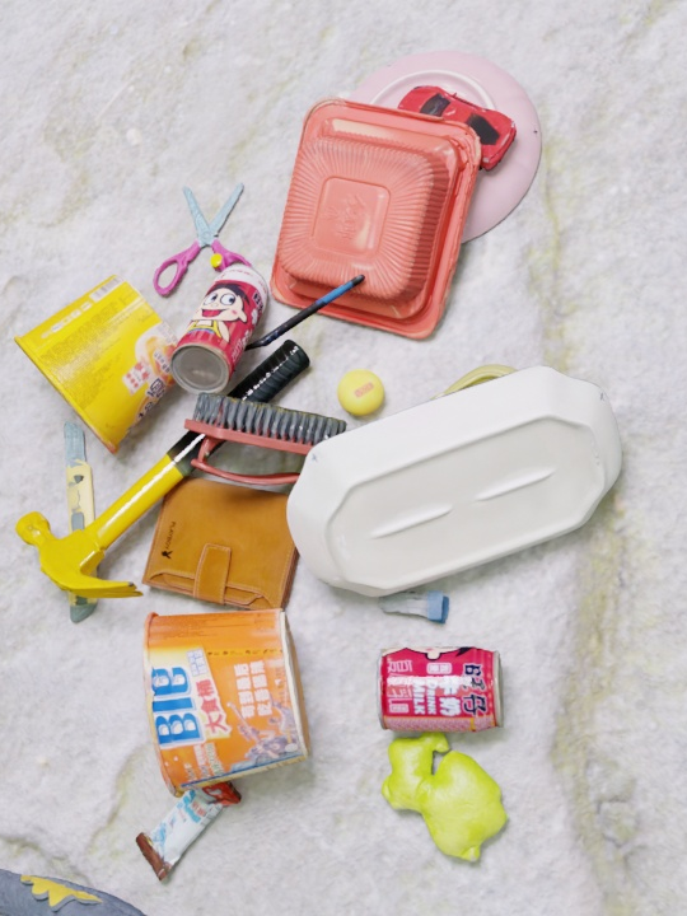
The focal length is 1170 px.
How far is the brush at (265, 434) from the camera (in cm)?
98.4
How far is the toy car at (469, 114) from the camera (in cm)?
99.9
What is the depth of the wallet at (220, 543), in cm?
102.4
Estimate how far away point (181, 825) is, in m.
0.971
